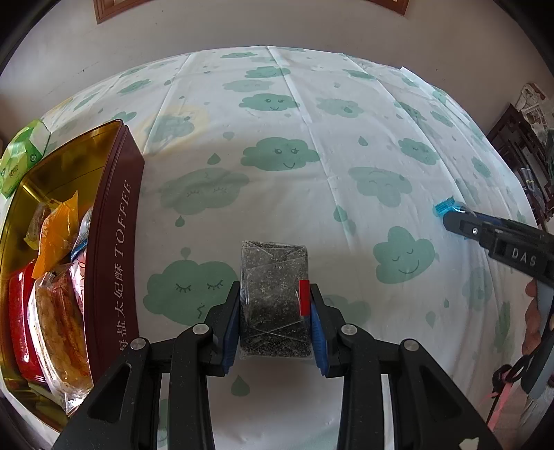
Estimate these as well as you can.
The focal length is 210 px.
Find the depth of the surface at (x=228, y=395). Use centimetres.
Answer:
Estimated at 10.0 centimetres.
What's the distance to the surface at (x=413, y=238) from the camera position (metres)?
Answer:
0.153 metres or so.
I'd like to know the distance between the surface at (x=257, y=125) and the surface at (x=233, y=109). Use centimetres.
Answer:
Around 4.2 centimetres.
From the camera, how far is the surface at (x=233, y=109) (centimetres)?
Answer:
Looks like 20.4 centimetres.
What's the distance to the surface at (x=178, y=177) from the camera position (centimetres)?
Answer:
I'd estimate 16.0 centimetres.
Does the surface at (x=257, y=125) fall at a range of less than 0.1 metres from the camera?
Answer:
No.
